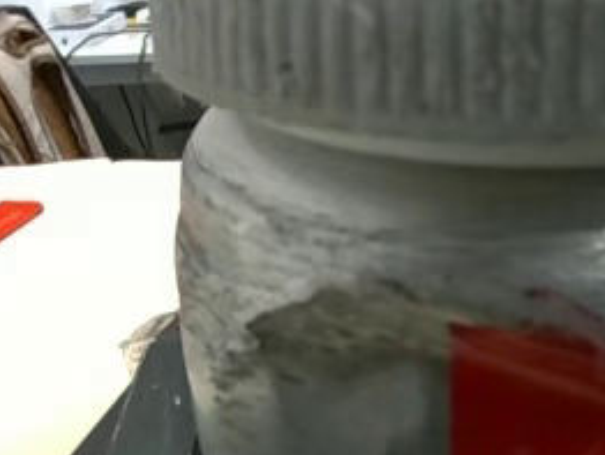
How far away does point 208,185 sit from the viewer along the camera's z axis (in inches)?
2.43

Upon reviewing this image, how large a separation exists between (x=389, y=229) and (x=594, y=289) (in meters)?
0.013

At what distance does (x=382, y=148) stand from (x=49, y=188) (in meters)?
0.779

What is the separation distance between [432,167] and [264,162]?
0.036 ft

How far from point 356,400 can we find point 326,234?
0.035 feet

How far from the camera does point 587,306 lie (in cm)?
5.3

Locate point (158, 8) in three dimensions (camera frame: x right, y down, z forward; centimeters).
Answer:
(-0.9, -1.4, 6.0)

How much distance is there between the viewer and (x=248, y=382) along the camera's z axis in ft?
0.198

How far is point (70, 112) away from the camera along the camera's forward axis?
132.7 centimetres

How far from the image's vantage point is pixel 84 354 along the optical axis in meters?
0.508

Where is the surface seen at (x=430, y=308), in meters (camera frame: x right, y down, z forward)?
(0.008, 0.005, 0.054)

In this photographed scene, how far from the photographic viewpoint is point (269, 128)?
59 mm

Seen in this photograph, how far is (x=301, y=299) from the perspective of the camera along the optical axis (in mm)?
57

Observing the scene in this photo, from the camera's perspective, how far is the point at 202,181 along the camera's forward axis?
63mm

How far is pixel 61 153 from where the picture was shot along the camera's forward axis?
122.9 cm

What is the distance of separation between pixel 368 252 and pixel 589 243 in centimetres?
1.3

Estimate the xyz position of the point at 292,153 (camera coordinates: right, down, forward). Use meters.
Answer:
(-0.001, -0.005, 0.058)
